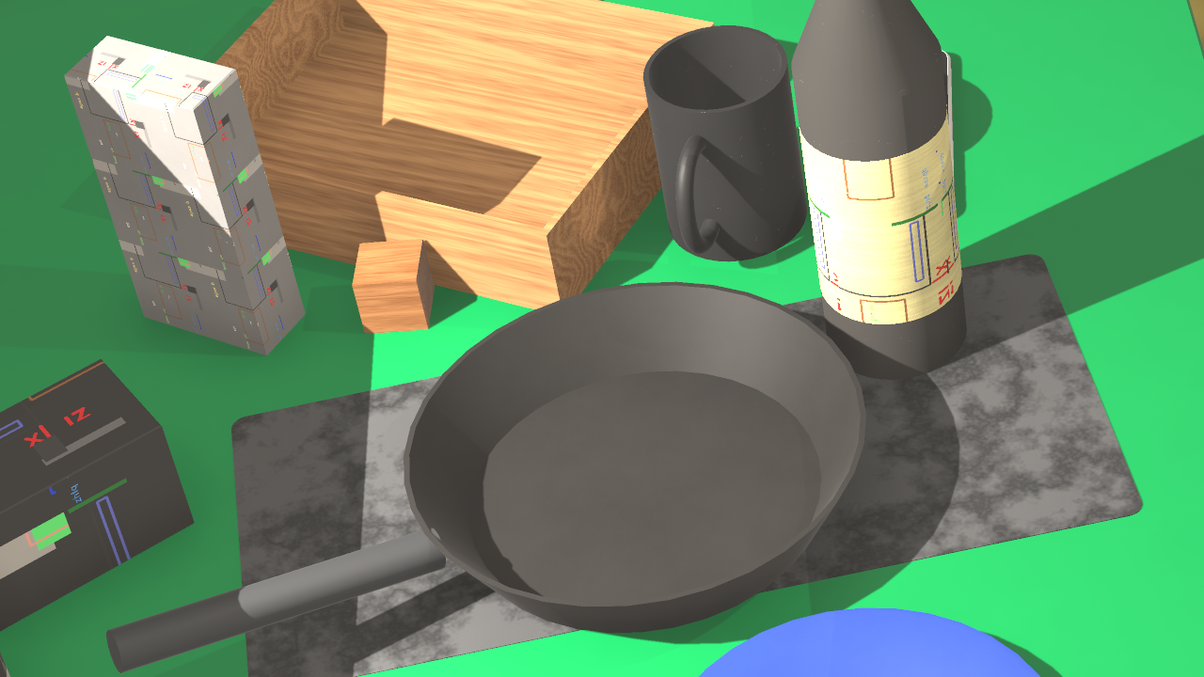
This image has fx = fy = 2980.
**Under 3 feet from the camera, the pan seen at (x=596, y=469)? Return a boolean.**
False

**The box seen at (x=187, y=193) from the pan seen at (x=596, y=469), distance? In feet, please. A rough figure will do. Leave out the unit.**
1

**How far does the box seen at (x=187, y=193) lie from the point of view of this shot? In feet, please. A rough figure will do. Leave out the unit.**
5

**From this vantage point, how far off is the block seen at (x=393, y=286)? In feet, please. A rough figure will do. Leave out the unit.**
5

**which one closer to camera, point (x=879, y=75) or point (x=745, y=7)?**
point (x=879, y=75)

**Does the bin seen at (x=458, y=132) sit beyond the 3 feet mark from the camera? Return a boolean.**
True

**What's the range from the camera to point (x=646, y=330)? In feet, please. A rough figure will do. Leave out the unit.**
5

